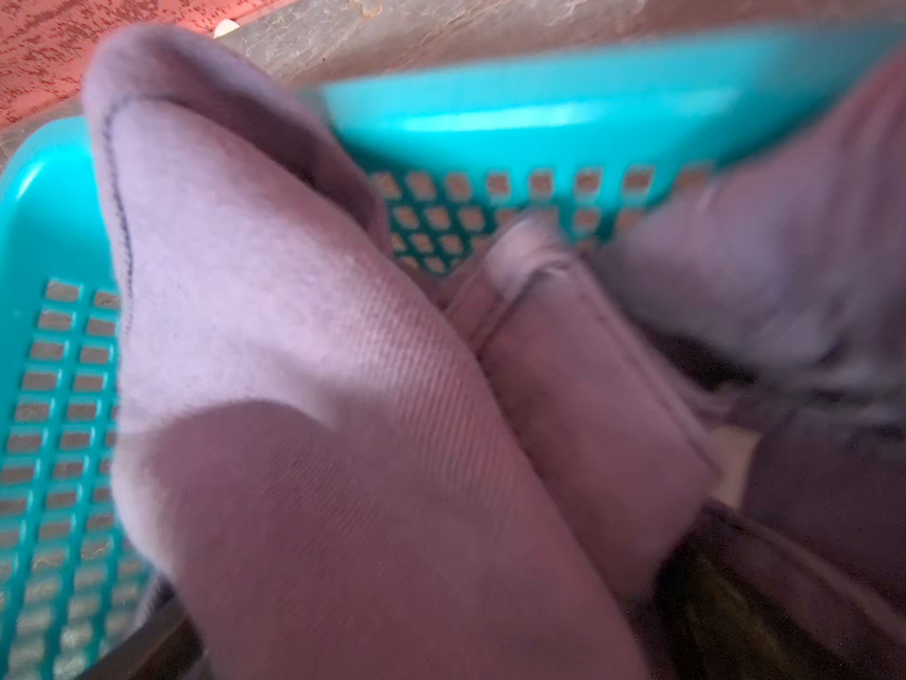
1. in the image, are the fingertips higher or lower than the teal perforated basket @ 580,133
lower
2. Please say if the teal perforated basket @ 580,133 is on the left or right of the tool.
right
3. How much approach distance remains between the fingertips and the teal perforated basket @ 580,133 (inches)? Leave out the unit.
1.4
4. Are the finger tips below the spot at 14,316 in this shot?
yes
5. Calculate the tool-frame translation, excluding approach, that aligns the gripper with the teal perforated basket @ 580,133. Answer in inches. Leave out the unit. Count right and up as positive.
[1.1, 3.4]
